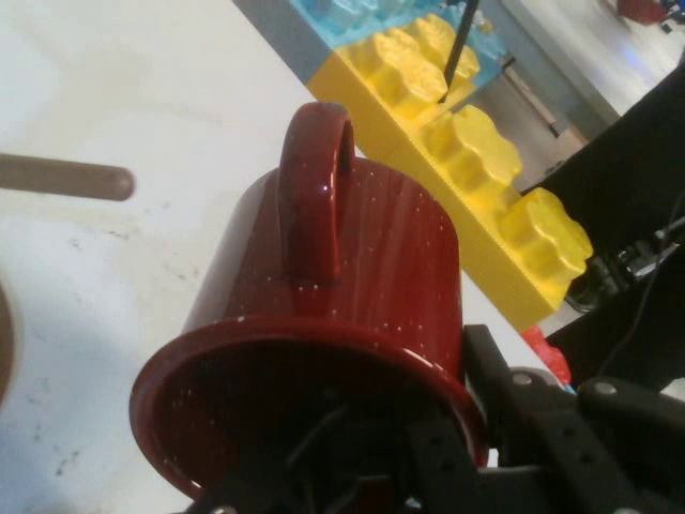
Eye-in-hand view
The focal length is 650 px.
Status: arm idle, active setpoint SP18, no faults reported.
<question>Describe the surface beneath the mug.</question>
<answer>A white, marked tabletop</answer>
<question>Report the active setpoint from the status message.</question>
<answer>SP18</answer>
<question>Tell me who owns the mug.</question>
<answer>The photo can't show who owns the mug.</answer>
<question>Which sits in front relative to the camera, the yellow blocks near (482, 170) or the surface at (54, 76)?</question>
<answer>surface at (54, 76)</answer>
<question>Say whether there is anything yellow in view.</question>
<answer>Yes, there is something yellow in view.</answer>
<question>depth from camera for the surface at (380, 72)
Answer in centimeters.</question>
<answer>115.5</answer>
